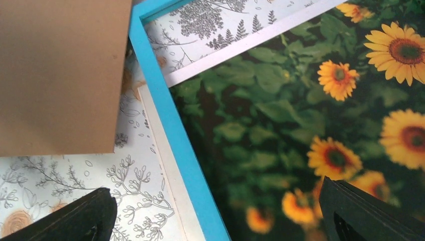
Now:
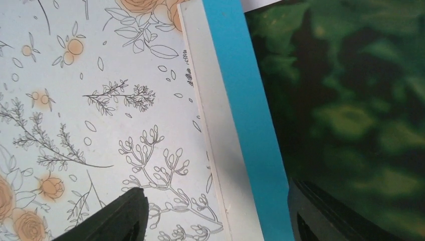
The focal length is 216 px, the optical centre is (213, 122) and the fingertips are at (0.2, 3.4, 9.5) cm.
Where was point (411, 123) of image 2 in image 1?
[263, 126]
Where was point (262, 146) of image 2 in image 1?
[185, 152]
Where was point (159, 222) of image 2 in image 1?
[134, 218]
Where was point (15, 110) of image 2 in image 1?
[39, 163]
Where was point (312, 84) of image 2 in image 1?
[211, 115]
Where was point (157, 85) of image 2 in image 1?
[128, 131]
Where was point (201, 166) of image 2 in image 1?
[157, 174]
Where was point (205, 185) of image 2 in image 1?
[161, 185]
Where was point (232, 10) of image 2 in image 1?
[161, 86]
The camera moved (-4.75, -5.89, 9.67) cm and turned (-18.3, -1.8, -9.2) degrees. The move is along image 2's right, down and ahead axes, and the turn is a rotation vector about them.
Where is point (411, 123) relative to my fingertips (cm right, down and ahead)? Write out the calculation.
Match in image 1: (263, 126)
Lens distortion: small
With the camera's turn undone = (263, 126) rotated by (18.3, 1.8, 9.2) degrees = (277, 64)
Disparity in x = 277 - 411 = -134 px
Pixels from centre = 277 - 213 = 64 px
Depth = (focal length × move right - pixels from centre × move ahead) / disparity = (216 × (-4.75) - 64 × 9.67) / (-134) = (-1026 - 618.88) / (-134) = -1644.88 / (-134) = 12.3 cm
Right of the camera = (x - centre x) × depth / focal length = (411 - 213) × 12.3 / 216 = 11.3 cm
Down from the camera = (y - centre y) × depth / focal length = (123 - 122) × 12.3 / 216 = 0.1 cm
Offset = (right, down, depth) - fingertips = (11.3, 0.1, 12.3) - (0.2, 3.4, 9.5) = (11.1, -3.3, 2.8) cm
Would the fingertips close on that exact spot? no
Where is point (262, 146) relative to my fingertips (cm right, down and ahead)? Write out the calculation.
Match in image 1: (185, 152)
Lens distortion: small
With the camera's turn undone = (185, 152) rotated by (18.3, 1.8, 9.2) degrees = (193, 78)
Disparity in x = 193 - 262 = -69 px
Pixels from centre = 193 - 213 = -20 px
Depth = (focal length × move right - pixels from centre × move ahead) / disparity = (216 × (-4.75) - (-20) × 9.67) / (-69) = (-1026 - (-193.4)) / (-69) = -832.6 / (-69) = 12.1 cm
Right of the camera = (x - centre x) × depth / focal length = (262 - 213) × 12.1 / 216 = 2.7 cm
Down from the camera = (y - centre y) × depth / focal length = (146 - 122) × 12.1 / 216 = 1.3 cm
Offset = (right, down, depth) - fingertips = (2.7, 1.3, 12.1) - (0.2, 3.4, 9.5) = (2.5, -2.1, 2.6) cm
Would the fingertips close on that exact spot? no
